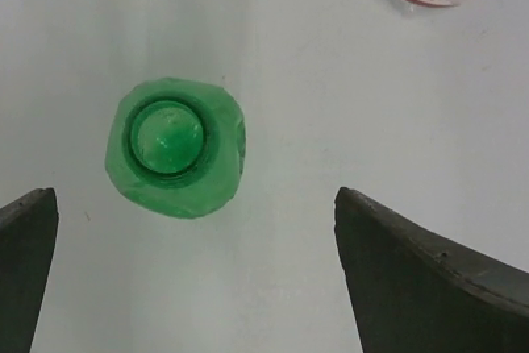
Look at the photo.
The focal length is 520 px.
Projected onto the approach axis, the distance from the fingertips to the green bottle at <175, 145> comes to 1.7 cm.
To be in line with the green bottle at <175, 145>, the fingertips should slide 0.6 cm left.
